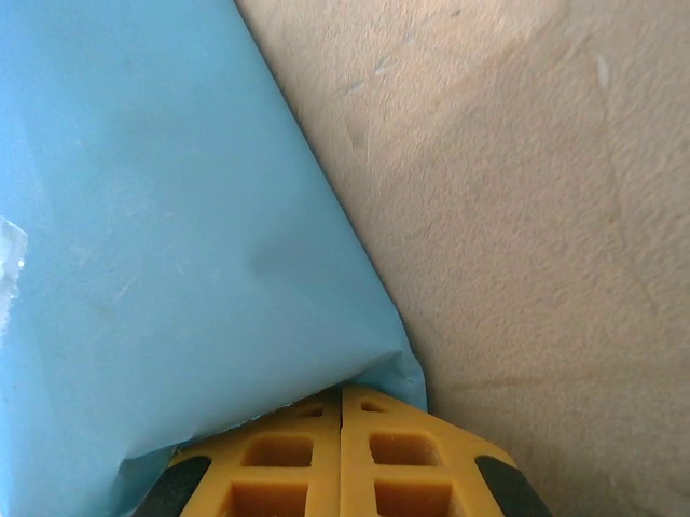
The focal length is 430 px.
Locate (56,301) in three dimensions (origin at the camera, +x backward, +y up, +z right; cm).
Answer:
(-6.2, -0.7, -4.2)

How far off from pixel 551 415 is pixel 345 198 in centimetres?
6.0

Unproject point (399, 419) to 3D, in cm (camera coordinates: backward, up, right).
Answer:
(-7.6, -2.9, 1.0)

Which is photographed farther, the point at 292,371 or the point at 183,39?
the point at 183,39

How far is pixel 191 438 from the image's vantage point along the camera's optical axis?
62 mm

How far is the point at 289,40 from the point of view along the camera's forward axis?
0.334 feet

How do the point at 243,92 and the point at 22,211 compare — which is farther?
the point at 243,92

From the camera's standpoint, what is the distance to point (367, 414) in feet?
0.26

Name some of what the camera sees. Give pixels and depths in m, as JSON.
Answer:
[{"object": "paper", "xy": [163, 215], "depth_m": 0.071}]

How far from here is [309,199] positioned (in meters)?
0.08

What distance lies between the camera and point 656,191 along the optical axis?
48 mm

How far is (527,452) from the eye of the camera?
0.240ft

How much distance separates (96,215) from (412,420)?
0.06 m

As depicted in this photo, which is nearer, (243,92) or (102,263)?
(102,263)

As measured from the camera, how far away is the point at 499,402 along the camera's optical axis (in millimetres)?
76

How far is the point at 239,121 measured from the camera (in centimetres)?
8.6

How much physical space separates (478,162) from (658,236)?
2.7cm
